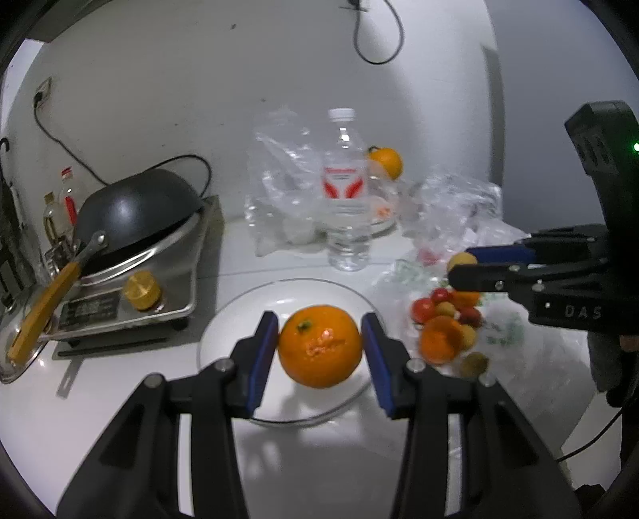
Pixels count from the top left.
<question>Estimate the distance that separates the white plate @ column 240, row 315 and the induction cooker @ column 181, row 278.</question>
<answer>Somewhere around 7.8 cm.</answer>
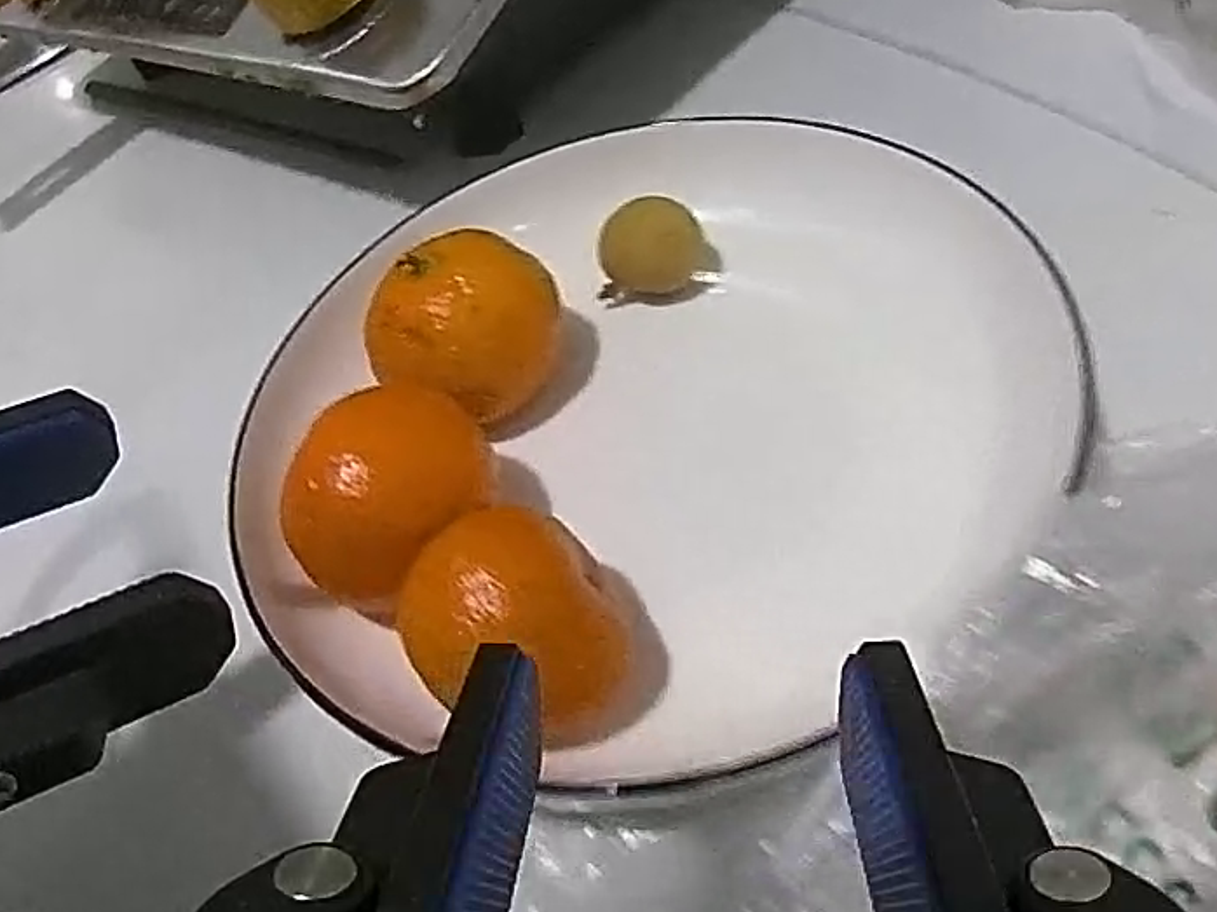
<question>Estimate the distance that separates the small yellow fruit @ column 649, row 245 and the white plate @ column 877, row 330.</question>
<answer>Somewhere around 5.6 cm.</answer>
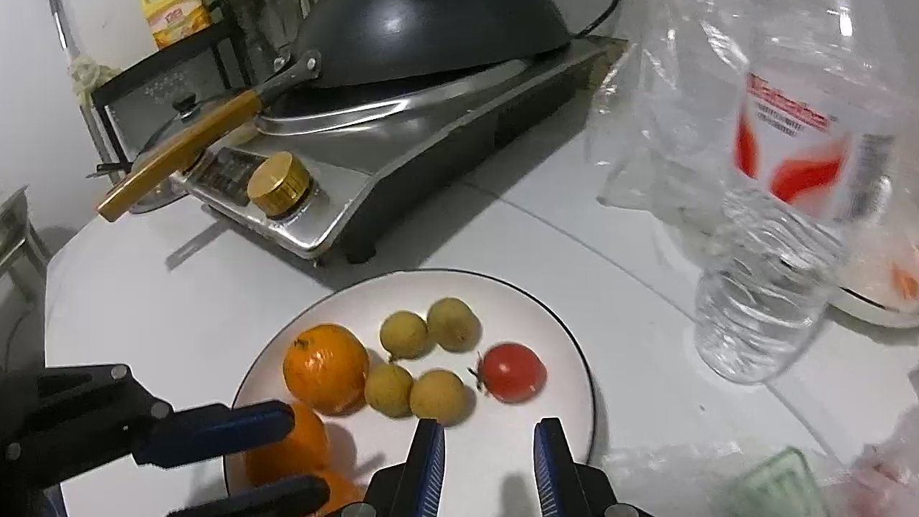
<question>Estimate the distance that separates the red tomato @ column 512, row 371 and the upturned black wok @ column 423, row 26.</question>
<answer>Somewhere around 29.3 cm.</answer>
